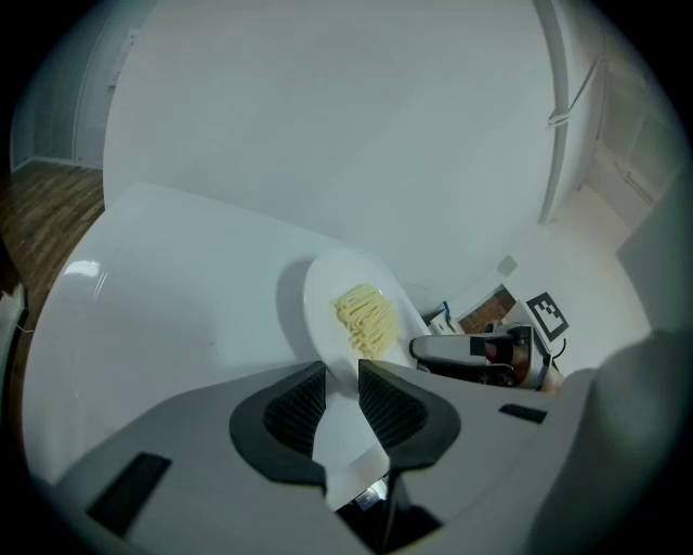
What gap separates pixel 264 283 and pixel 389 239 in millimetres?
467

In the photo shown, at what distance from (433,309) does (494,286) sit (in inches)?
29.07

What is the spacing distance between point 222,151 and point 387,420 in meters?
0.412

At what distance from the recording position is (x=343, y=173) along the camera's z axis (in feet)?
1.056

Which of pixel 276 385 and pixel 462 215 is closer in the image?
pixel 276 385

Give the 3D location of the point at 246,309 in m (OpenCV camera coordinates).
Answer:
(-0.081, 0.024, 0.120)

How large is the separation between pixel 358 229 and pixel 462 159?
0.390 meters

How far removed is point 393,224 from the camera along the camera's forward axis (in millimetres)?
489

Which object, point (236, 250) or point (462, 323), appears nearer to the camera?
point (236, 250)

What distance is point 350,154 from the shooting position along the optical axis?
292 millimetres

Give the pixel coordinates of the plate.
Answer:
(322, 308)

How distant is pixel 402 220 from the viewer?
0.485 metres

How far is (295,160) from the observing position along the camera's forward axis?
268mm

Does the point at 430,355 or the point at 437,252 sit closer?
the point at 430,355

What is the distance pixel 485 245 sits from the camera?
0.859 meters

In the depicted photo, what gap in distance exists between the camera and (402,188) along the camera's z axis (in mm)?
393

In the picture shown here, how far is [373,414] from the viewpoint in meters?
0.088

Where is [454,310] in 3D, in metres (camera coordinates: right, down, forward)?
(1.223, 0.345, 1.637)
